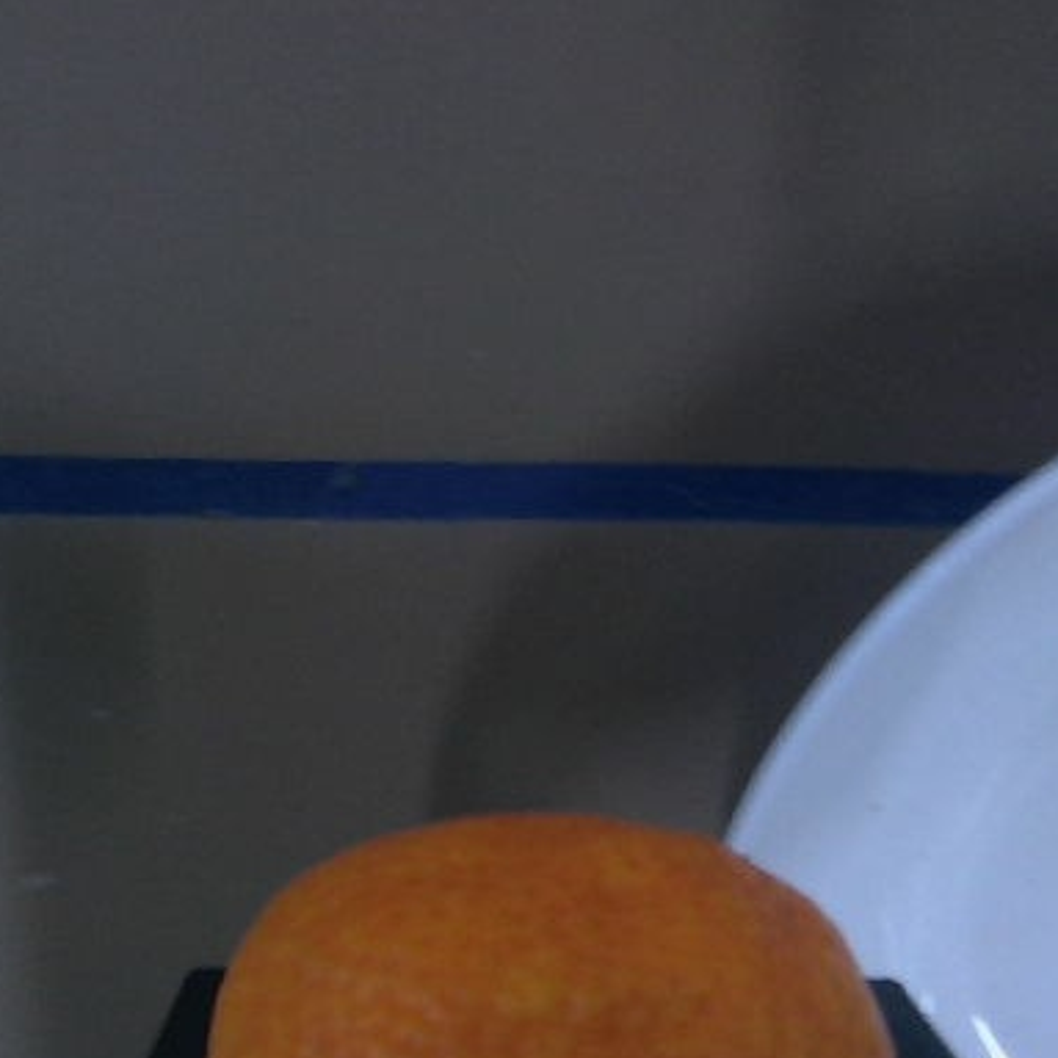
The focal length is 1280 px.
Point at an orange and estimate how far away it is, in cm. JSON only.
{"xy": [512, 1031], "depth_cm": 11.5}
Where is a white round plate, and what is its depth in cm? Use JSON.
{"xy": [1034, 791], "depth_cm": 22.6}
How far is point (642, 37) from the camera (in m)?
0.196
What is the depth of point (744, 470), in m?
0.217
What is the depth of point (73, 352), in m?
0.206
